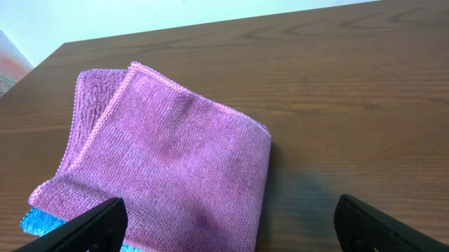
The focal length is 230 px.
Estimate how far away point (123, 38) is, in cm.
60.0
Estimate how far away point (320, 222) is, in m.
0.21
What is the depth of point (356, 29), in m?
0.44
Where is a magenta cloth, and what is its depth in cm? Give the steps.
Position in the image: (167, 150)
Opposite edges: (71, 129), (261, 205)
Apparent size = sqrt((261 - 71)^2 + (205 - 129)^2) = 205 px
Actual size ≈ 15.5 cm
Depth = focal length * actual size / apparent size = 230 * 15.5 / 205 = 17.4 cm
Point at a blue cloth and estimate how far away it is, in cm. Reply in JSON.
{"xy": [39, 222], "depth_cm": 16.9}
